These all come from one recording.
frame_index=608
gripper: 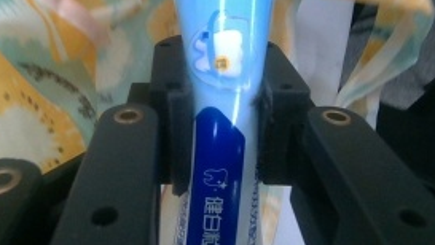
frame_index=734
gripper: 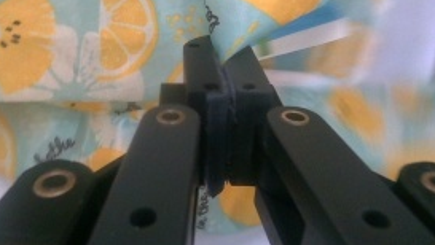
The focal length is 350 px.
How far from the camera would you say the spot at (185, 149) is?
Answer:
Close to 2.8 in.
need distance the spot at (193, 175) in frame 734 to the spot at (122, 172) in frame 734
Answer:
Looks like 0.5 in.
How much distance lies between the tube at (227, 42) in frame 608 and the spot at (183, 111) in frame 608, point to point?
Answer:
About 0.8 in, straight-line.
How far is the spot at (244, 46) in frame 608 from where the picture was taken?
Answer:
Depth: 3.5 in.
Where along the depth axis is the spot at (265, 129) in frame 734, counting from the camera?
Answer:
It's 3.3 in away.
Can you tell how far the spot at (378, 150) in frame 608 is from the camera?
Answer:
Approximately 2.9 in.
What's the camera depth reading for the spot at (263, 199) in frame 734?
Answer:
Looks like 3.6 in.
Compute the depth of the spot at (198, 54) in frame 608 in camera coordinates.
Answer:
Looks like 3.5 in.
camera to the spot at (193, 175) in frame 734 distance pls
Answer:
The depth is 2.6 in.
